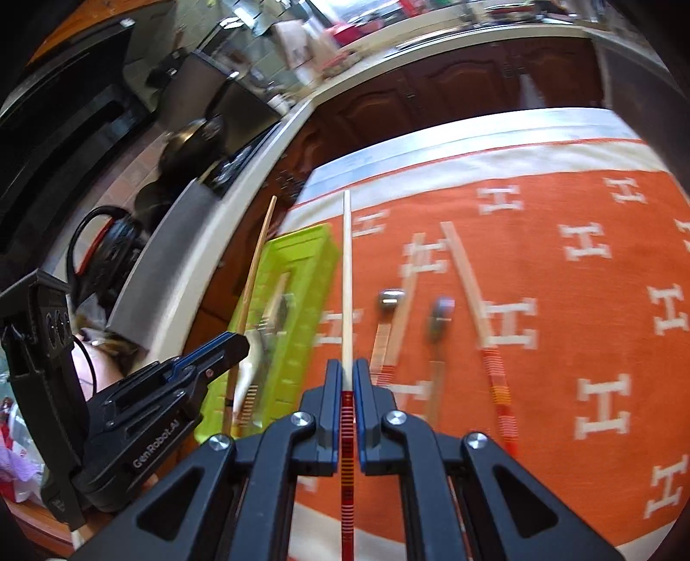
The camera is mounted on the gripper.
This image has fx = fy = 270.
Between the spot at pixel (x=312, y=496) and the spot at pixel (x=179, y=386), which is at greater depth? The spot at pixel (x=312, y=496) is farther.
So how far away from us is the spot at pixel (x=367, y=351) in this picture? It's about 24.7 cm away.
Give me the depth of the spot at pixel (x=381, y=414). Roughly 8.3 cm.
